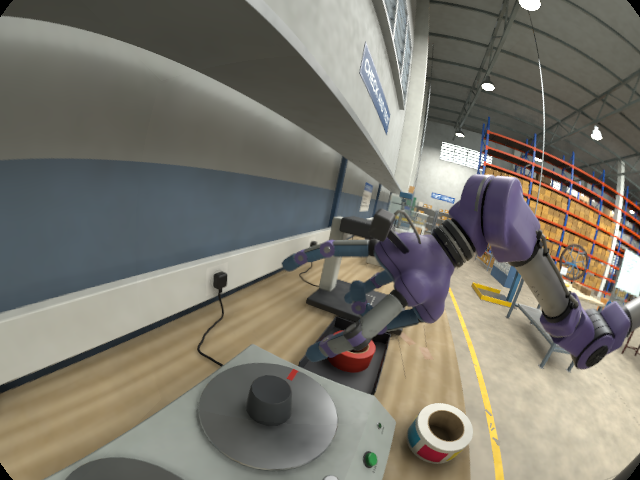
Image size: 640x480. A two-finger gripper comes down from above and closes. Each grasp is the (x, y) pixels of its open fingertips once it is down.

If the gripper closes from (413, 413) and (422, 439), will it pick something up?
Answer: No

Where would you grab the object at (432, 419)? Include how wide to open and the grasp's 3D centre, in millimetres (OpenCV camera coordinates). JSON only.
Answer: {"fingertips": [[414, 411], [432, 427]], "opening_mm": 55, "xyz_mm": [200, 348, 330]}

